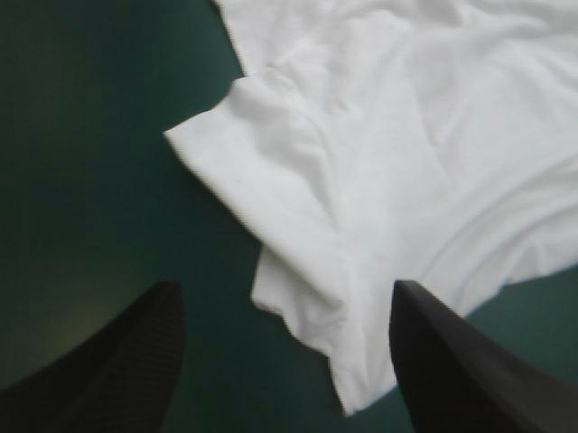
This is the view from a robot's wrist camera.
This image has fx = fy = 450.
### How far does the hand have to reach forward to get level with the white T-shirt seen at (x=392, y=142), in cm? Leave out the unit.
23.7

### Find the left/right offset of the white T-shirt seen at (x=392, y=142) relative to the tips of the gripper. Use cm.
8.4 right

